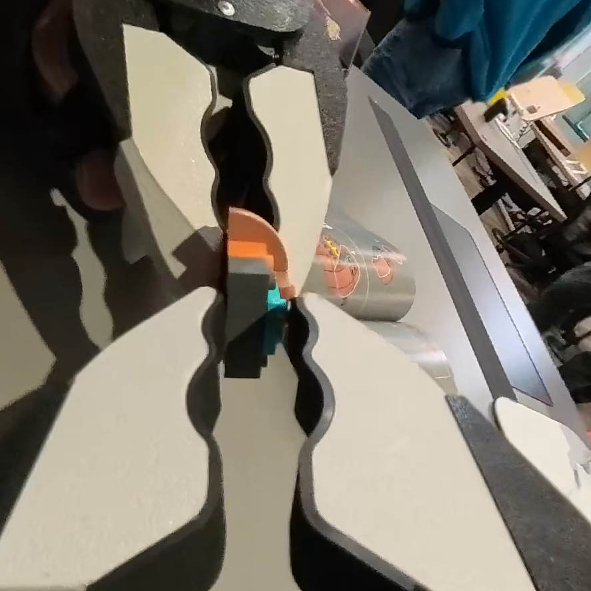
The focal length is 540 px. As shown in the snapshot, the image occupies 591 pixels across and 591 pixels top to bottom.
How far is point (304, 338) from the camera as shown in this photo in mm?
115

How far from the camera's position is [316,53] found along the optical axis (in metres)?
0.201

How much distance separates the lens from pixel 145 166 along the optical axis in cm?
14.8

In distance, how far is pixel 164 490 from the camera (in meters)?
0.073

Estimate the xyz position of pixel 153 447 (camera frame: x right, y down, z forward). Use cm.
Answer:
(-2.2, 2.4, 8.0)

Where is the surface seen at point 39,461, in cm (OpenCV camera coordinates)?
(-3.8, 2.5, 7.5)

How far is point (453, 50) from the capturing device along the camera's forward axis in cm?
131.0

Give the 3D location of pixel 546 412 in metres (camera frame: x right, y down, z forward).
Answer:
(0.230, 0.112, 0.509)

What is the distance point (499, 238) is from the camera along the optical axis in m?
4.559

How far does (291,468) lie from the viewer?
24.2 centimetres

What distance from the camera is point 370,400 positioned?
93 mm

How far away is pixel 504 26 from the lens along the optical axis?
4.100 feet
